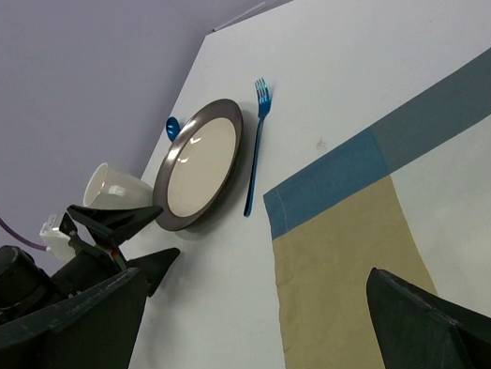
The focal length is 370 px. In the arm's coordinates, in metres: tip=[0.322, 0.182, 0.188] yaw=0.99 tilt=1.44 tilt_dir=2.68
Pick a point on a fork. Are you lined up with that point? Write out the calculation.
Fork: pixel (264, 99)
Where the gripper would land if it went straight down: (433, 348)
Gap right in the image ≈ -0.150 m
Gap up in the image ≈ 0.373 m
Image right, in the arm's axes = (cos(yaw), sin(yaw)) = (cos(0.99), sin(0.99)) = (0.549, 0.836)
Image up, in the arm's axes = (-sin(yaw), cos(yaw)) = (-0.836, 0.549)
Move = gap right × image right + gap up × image up = -0.150 × (0.549, 0.836) + 0.373 × (-0.836, 0.549) = (-0.394, 0.079) m
Goal = tip + move = (0.322, 0.182) + (-0.394, 0.079) = (-0.072, 0.261) m
Length of the move = √((-0.394)² + 0.079²) = 0.402 m
Lined up (within 0.02 m)? 0.402 ≥ 0.02, so no
